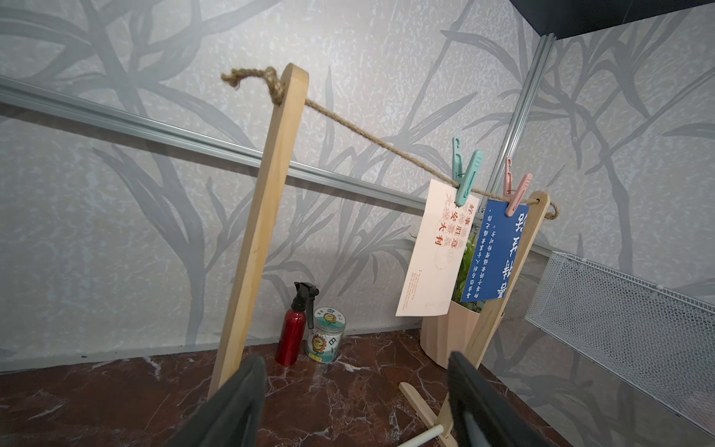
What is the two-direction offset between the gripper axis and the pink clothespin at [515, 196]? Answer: 21.9 cm to the right, 3.8 cm down
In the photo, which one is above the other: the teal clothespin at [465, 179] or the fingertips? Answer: the teal clothespin at [465, 179]
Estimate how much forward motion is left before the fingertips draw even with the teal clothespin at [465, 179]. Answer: 20.3 cm
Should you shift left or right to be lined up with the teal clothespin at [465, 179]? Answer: right
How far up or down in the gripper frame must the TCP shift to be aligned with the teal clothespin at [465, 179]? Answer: 0.3 cm up
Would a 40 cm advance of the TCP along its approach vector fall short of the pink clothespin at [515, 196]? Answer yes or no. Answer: no
